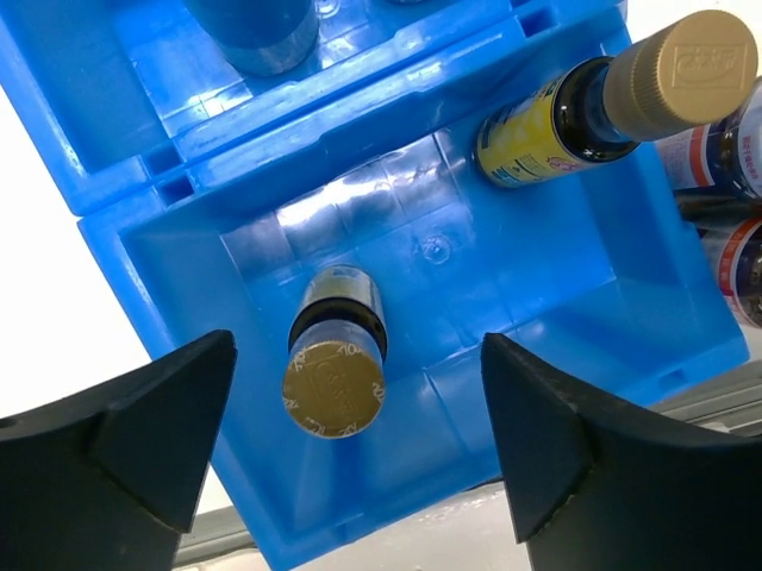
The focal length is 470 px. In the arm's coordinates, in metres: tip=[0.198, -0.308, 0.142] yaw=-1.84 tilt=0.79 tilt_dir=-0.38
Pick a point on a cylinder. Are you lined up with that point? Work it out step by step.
Cylinder: pixel (266, 36)
Going straight down, the gripper lands at: (355, 342)
Error right in the image ≈ -0.035 m
Error up in the image ≈ 0.124 m
Image right, in the arm's axes = (cos(yaw), sin(yaw)) = (cos(-1.84), sin(-1.84)) = (-0.266, -0.964)
Image up, in the arm's axes = (-sin(yaw), cos(yaw)) = (0.964, -0.266)
Move = error right × image right + error up × image up = -0.035 × (-0.266, -0.964) + 0.124 × (0.964, -0.266) = (0.129, 0.001) m
Target = tip + move = (0.198, -0.308) + (0.129, 0.001) = (0.327, -0.307) m
Distance to move = √(0.129² + 0.001²) = 0.129 m
Lined up (within 0.02 m)? 0.129 ≥ 0.02, so no
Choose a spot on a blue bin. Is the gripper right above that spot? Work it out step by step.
Blue bin: pixel (584, 267)
Going straight down, the gripper lands at: (355, 342)
Error right in the image ≈ 0.145 m
Error up in the image ≈ 0.017 m
Image right, in the arm's axes = (cos(yaw), sin(yaw)) = (cos(-1.84), sin(-1.84)) = (-0.266, -0.964)
Image up, in the arm's axes = (-sin(yaw), cos(yaw)) = (0.964, -0.266)
Move = error right × image right + error up × image up = 0.145 × (-0.266, -0.964) + 0.017 × (0.964, -0.266) = (-0.022, -0.144) m
Target = tip + move = (0.198, -0.308) + (-0.022, -0.144) = (0.176, -0.452) m
Distance to move = √((-0.022)² + (-0.144)²) = 0.146 m
Lined up (within 0.02 m)? 0.146 ≥ 0.02, so no
